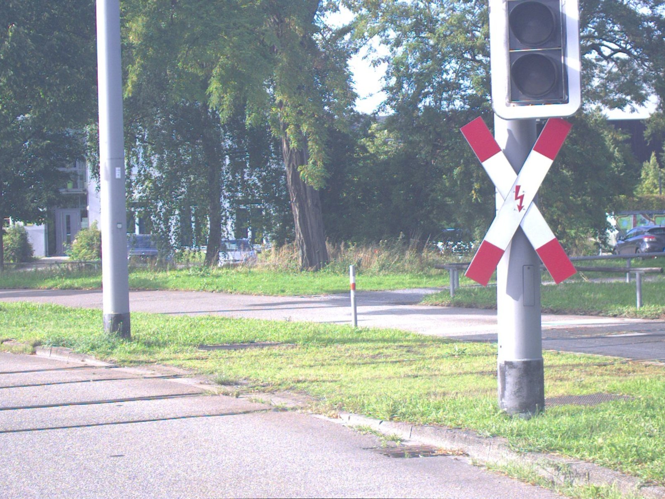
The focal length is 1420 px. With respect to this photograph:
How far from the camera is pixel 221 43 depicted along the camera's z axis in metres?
26.0

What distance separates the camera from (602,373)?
49.1ft

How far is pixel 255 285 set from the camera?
29431mm

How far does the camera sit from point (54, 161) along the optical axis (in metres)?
37.4

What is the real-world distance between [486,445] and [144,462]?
2.26 m

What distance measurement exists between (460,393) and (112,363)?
5.12 m

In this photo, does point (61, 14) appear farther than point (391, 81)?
No

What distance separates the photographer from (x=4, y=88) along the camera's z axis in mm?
22043

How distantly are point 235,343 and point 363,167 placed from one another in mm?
22176

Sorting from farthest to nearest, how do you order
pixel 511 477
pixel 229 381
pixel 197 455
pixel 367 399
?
pixel 229 381
pixel 367 399
pixel 197 455
pixel 511 477

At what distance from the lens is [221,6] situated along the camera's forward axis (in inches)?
1040

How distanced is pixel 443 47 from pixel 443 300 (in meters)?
13.5

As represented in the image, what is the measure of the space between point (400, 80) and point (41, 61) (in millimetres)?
17095

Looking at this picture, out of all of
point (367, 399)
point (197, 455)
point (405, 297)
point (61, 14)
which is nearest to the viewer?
point (197, 455)

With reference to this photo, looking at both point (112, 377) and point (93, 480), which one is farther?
point (112, 377)

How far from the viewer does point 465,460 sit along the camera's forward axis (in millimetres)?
9680

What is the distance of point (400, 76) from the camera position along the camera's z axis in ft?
124

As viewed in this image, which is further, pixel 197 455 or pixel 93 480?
pixel 197 455

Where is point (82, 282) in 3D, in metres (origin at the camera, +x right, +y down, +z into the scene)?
(-5.89, 0.77, 33.43)

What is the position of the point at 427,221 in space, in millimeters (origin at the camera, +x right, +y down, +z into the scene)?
(2767, -817, 41720)

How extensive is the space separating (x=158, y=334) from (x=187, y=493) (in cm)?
1094

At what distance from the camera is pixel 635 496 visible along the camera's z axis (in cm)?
767

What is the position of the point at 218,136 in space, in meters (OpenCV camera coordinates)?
(-3.31, -3.28, 41.42)
